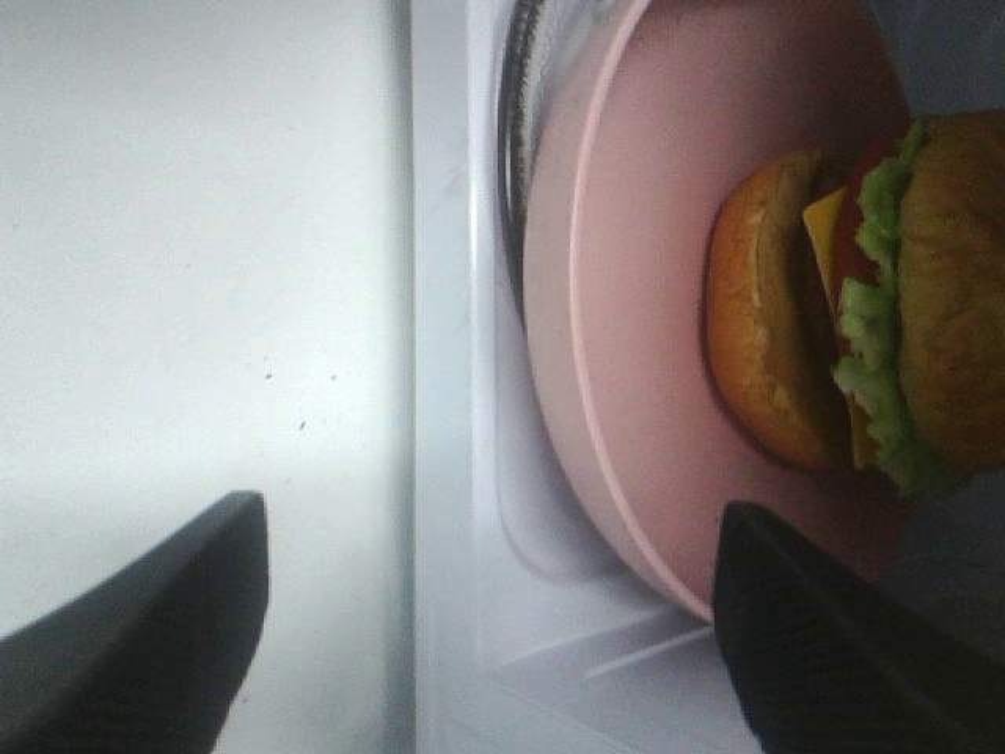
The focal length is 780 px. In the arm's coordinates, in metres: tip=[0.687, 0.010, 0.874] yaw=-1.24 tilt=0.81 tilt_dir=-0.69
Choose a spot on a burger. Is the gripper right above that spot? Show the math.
Burger: pixel (856, 316)
Spot straight below the gripper: (218, 479)
Error right in the image: about 0.111 m
Error up in the image: about 0.041 m
Image right, in the arm's axes = (cos(yaw), sin(yaw)) = (cos(-1.24), sin(-1.24)) = (0.325, -0.946)
Image up, in the arm's axes = (-sin(yaw), cos(yaw)) = (0.946, 0.325)
Move = error right * image right + error up * image up = 0.111 * (0.325, -0.946) + 0.041 * (0.946, 0.325) = (0.075, -0.092) m
Target = tip + move = (0.687, 0.010) + (0.075, -0.092) = (0.762, -0.082) m
Distance to move = sqrt(0.075^2 + (-0.092)^2) = 0.119 m
Lined up (within 0.02 m)? 0.119 >= 0.02, so no
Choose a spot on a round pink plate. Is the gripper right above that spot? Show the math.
Round pink plate: pixel (630, 283)
Spot straight below the gripper: (218, 479)
Error right in the image: about 0.092 m
Error up in the image: about 0.052 m
Image right, in the arm's axes = (cos(yaw), sin(yaw)) = (cos(-1.24), sin(-1.24)) = (0.325, -0.946)
Image up, in the arm's axes = (-sin(yaw), cos(yaw)) = (0.946, 0.325)
Move = error right * image right + error up * image up = 0.092 * (0.325, -0.946) + 0.052 * (0.946, 0.325) = (0.079, -0.070) m
Target = tip + move = (0.687, 0.010) + (0.079, -0.070) = (0.766, -0.060) m
Distance to move = sqrt(0.079^2 + (-0.070)^2) = 0.106 m
Lined up (within 0.02 m)? 0.106 >= 0.02, so no
